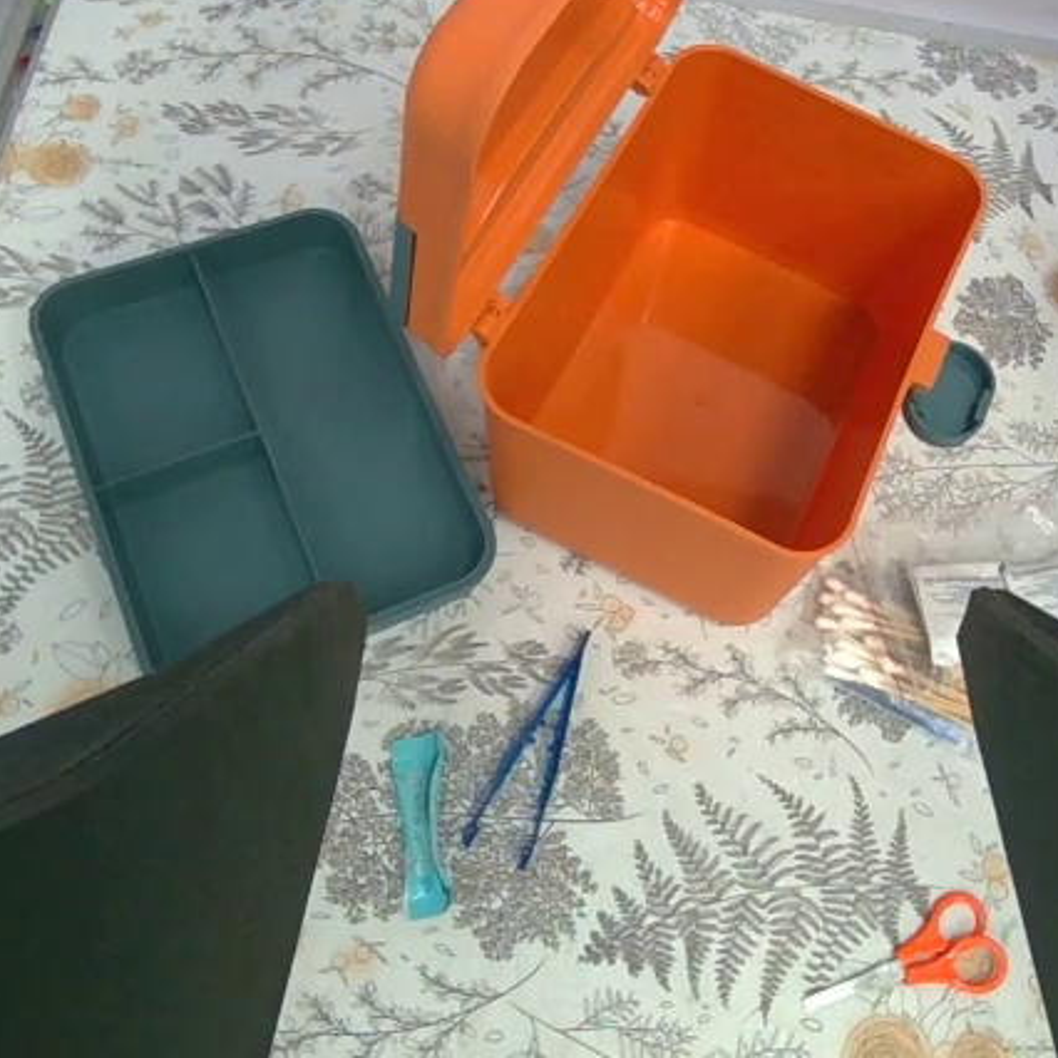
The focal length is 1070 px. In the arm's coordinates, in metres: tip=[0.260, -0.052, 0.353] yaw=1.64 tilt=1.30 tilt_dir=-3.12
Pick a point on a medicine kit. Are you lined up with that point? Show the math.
Medicine kit: pixel (642, 522)
Going straight down, the gripper lands at: (549, 842)
Offset right in the image ≈ 0.028 m
Offset up in the image ≈ 0.115 m
Image right, in the arm's axes = (cos(yaw), sin(yaw)) = (cos(1.64), sin(1.64)) = (-0.069, 0.998)
Image up, in the arm's axes = (-sin(yaw), cos(yaw)) = (-0.998, -0.069)
Move = offset right × image right + offset up × image up = 0.028 × (-0.069, 0.998) + 0.115 × (-0.998, -0.069) = (-0.117, 0.020) m
Goal = tip + move = (0.260, -0.052) + (-0.117, 0.020) = (0.143, -0.032) m
Length of the move = √((-0.117)² + 0.020²) = 0.119 m
Lined up (within 0.02 m)? 0.119 ≥ 0.02, so no
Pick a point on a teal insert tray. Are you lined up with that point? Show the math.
Teal insert tray: pixel (244, 438)
Going straight down, the gripper lands at: (549, 842)
Offset right in the image ≈ -0.148 m
Offset up in the image ≈ 0.171 m
Image right, in the arm's axes = (cos(yaw), sin(yaw)) = (cos(1.64), sin(1.64)) = (-0.069, 0.998)
Image up, in the arm's axes = (-sin(yaw), cos(yaw)) = (-0.998, -0.069)
Move = offset right × image right + offset up × image up = -0.148 × (-0.069, 0.998) + 0.171 × (-0.998, -0.069) = (-0.160, -0.160) m
Goal = tip + move = (0.260, -0.052) + (-0.160, -0.160) = (0.100, -0.212) m
Length of the move = √((-0.160)² + (-0.160)²) = 0.226 m
Lined up (within 0.02 m)? 0.226 ≥ 0.02, so no
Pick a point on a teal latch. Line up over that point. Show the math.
Teal latch: pixel (949, 393)
Going straight down, the gripper lands at: (549, 842)
Offset right in the image ≈ 0.156 m
Offset up in the image ≈ 0.174 m
Image right, in the arm's axes = (cos(yaw), sin(yaw)) = (cos(1.64), sin(1.64)) = (-0.069, 0.998)
Image up, in the arm's axes = (-sin(yaw), cos(yaw)) = (-0.998, -0.069)
Move = offset right × image right + offset up × image up = 0.156 × (-0.069, 0.998) + 0.174 × (-0.998, -0.069) = (-0.184, 0.144) m
Goal = tip + move = (0.260, -0.052) + (-0.184, 0.144) = (0.076, 0.092) m
Length of the move = √((-0.184)² + 0.144²) = 0.234 m
Lined up already (within 0.02 m)? 0.234 ≥ 0.02, so no
